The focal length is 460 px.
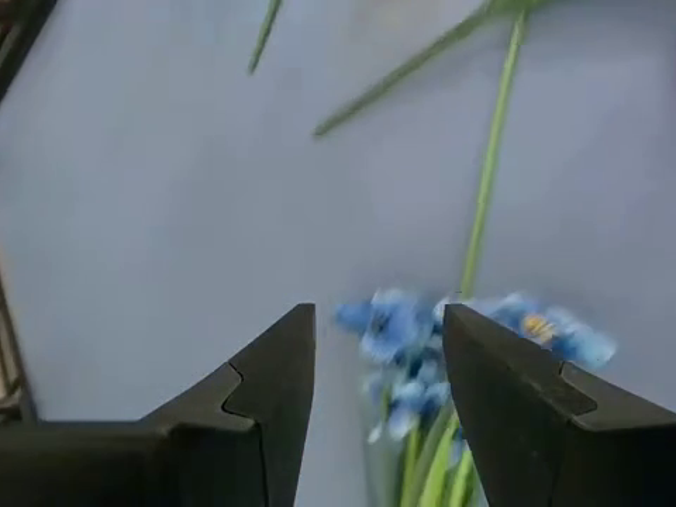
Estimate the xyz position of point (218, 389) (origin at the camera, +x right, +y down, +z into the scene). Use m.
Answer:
(-0.017, 0.019, 0.065)

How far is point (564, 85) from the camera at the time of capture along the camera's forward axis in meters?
0.227

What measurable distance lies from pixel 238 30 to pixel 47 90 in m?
0.350

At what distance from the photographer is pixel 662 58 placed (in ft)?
0.670

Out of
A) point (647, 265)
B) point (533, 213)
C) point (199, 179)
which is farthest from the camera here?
point (199, 179)

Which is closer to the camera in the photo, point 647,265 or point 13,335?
point 647,265

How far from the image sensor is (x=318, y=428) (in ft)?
0.895

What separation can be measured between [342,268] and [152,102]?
11.16 inches

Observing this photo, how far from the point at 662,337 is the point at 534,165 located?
97mm

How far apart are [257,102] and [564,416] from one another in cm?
33.8

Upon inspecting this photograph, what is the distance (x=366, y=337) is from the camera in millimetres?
213

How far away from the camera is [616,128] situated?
210 mm

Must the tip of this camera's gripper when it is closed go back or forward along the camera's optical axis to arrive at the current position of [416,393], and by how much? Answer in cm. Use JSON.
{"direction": "forward", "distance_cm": 9.1}

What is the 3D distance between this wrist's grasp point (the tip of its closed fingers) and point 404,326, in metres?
0.101

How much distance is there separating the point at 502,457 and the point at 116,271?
415 mm

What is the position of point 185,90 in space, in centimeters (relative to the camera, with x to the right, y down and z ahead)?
(-13.7, -14.7, 41.1)

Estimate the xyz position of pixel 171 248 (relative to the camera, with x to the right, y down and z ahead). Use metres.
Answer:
(-0.139, -0.004, 0.382)

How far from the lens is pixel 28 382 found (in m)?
0.480

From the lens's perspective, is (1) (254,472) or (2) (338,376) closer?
(1) (254,472)

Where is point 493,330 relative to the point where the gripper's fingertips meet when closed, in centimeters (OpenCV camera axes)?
(1.8, -0.2, -2.0)

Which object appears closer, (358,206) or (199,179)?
(358,206)

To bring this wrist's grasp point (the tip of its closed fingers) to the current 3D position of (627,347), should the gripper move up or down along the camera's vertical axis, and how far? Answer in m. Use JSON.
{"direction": "down", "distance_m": 0.023}

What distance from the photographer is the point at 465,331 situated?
0.300ft

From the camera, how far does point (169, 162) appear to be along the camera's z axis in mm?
405

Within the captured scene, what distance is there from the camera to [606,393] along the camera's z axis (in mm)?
64

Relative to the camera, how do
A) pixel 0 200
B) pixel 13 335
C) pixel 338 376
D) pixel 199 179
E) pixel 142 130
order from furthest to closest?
1. pixel 0 200
2. pixel 13 335
3. pixel 142 130
4. pixel 199 179
5. pixel 338 376

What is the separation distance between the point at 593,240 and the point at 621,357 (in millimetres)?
53
